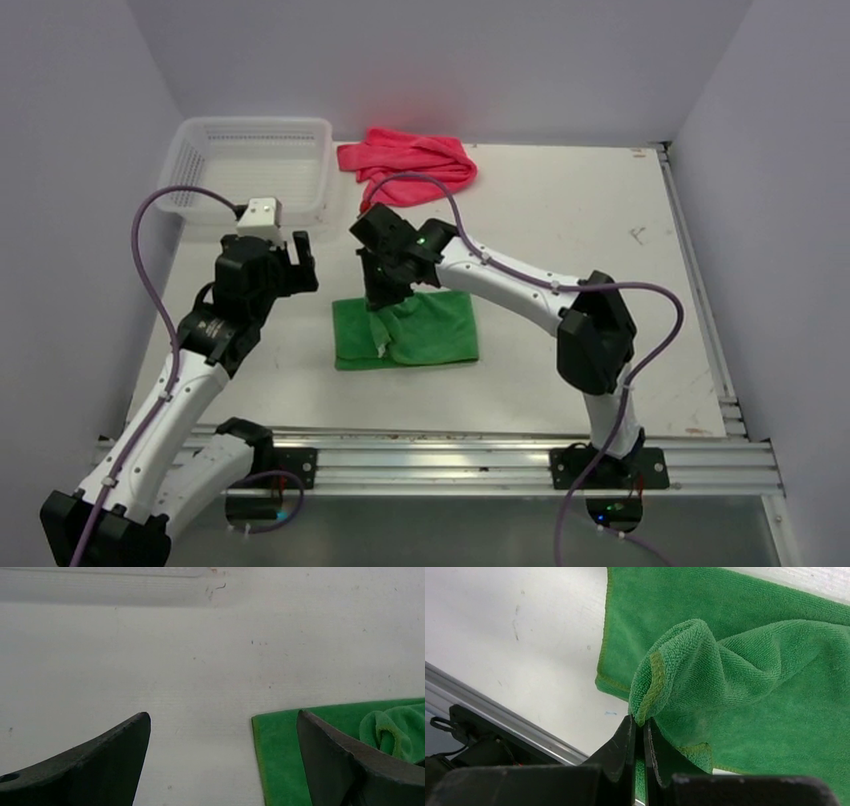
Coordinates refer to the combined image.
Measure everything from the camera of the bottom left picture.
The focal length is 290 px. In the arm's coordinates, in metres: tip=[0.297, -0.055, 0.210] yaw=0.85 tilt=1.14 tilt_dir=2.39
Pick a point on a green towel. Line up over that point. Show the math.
Green towel: at (279, 762)
Going straight down, the gripper lands at: (220, 739)
Offset right in the picture ~ 0.070 m
Offset up in the picture ~ -0.026 m
Picture right, in the arm's axes = (cos(yaw), sin(yaw)) = (cos(0.85), sin(0.85)) = (0.660, 0.751)
Picture up, in the arm's axes = (-sin(yaw), cos(yaw)) = (-0.751, 0.660)
Move = offset right * picture right + offset up * picture up = 0.070 * (0.660, 0.751) + (-0.026) * (-0.751, 0.660) = (0.066, 0.035) m
Goal = tip + move = (0.297, -0.055) + (0.066, 0.035) = (0.363, -0.020) m
Distance to move = sqrt(0.066**2 + 0.035**2) = 0.075 m
Lined up before the move (within 0.02 m)? 0.075 >= 0.02, so no
